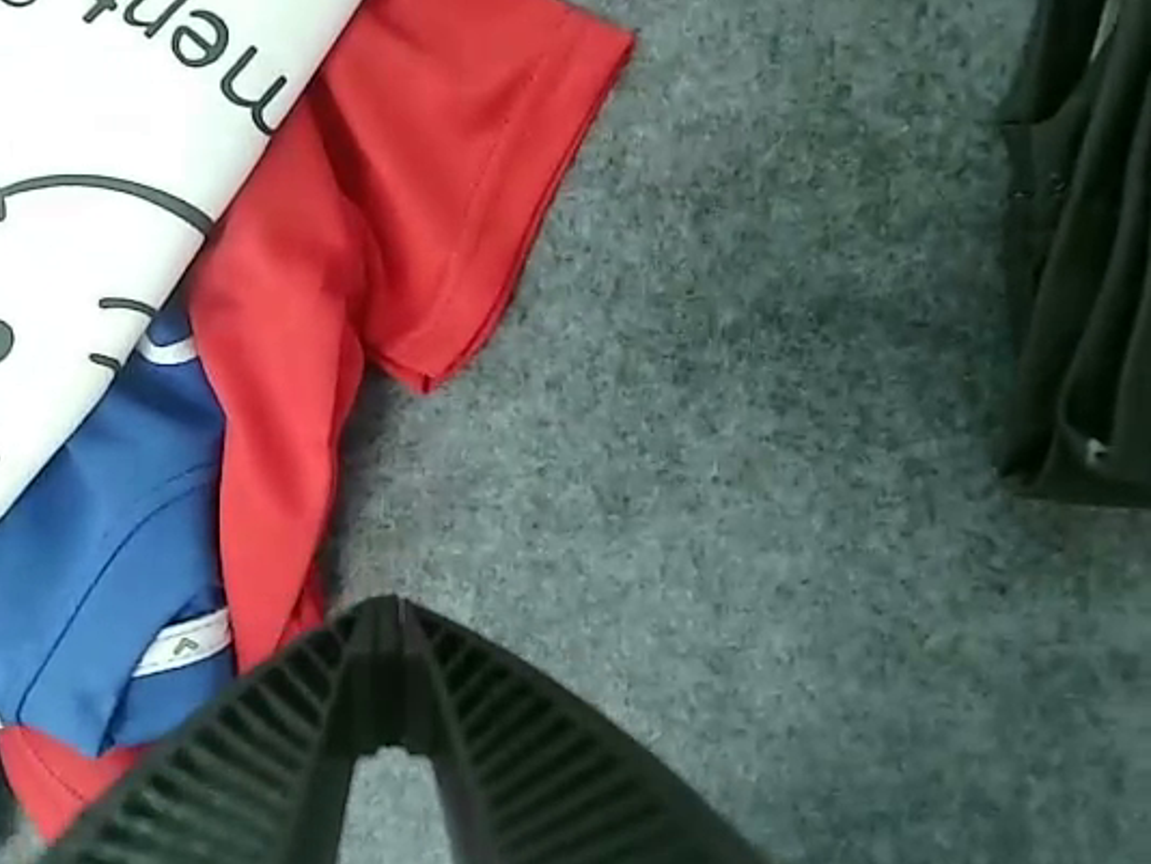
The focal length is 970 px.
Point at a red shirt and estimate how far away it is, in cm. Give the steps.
Pixel: (382, 227)
Opposite edges: (220, 224), (459, 365)
Span in pixels = √((459 - 220)² + (365 - 224)²) = 277 px
Physical span ≈ 6.6 cm
Depth = focal length · physical span / span in pixels = 970 · 6.6 / 277 = 23.1 cm
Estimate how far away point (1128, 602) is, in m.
0.237
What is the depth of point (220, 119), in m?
0.215
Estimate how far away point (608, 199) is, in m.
0.245
